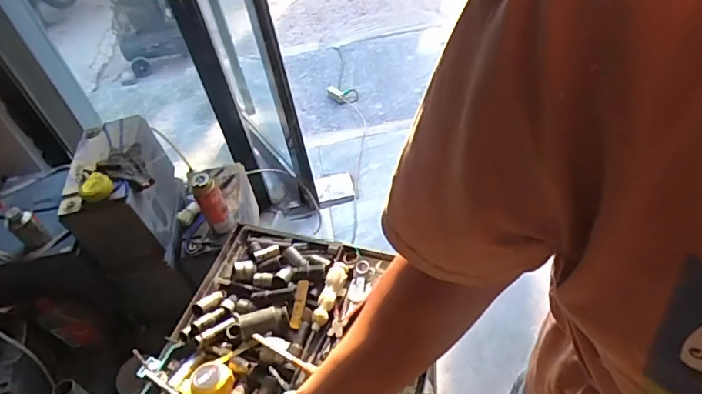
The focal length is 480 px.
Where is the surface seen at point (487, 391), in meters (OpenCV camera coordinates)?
(0.389, 0.553, 1.378)

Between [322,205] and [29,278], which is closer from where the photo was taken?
[29,278]

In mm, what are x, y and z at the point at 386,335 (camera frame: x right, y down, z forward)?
(31, 122, 429)

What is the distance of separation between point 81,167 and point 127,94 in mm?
1557

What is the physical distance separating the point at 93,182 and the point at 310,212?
3.029 ft

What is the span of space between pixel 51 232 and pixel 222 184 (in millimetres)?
437

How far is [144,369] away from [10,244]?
28.03 inches

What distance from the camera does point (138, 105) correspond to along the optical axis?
8.188 feet

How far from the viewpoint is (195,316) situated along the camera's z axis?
2.641 feet

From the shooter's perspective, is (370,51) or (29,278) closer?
(29,278)

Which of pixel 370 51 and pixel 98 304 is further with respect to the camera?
pixel 370 51

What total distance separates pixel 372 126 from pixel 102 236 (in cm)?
138.1

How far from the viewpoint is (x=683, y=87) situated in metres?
0.16

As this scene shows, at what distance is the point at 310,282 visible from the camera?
83.9 centimetres

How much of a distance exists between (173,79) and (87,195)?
1849 millimetres

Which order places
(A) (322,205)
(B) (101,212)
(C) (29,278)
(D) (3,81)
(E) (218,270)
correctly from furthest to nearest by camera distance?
1. (A) (322,205)
2. (D) (3,81)
3. (C) (29,278)
4. (B) (101,212)
5. (E) (218,270)

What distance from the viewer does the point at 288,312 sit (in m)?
0.83

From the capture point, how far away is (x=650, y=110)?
0.565 feet

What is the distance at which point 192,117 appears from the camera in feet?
7.84

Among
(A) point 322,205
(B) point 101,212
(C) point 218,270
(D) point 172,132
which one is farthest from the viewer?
(D) point 172,132

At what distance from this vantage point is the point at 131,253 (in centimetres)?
120.4

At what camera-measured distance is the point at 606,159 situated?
189 millimetres

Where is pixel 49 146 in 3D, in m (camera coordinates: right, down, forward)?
(-0.928, -0.155, 1.492)
